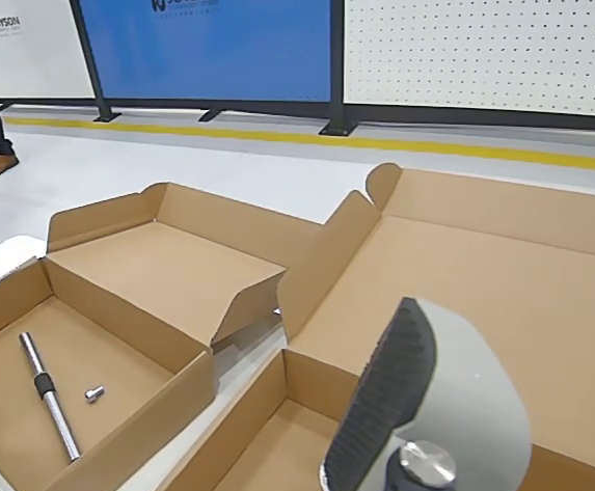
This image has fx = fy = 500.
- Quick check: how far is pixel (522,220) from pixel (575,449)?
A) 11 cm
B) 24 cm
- B) 24 cm
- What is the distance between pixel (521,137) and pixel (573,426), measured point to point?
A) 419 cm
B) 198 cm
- B) 198 cm
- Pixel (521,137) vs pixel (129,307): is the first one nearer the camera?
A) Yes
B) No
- B) No
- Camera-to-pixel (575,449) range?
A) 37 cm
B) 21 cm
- A) 37 cm
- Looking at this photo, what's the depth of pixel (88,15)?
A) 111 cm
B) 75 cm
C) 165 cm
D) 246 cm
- D) 246 cm
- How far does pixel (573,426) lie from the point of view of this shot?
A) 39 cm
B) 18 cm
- A) 39 cm
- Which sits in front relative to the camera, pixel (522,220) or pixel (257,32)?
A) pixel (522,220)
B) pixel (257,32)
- A) pixel (522,220)
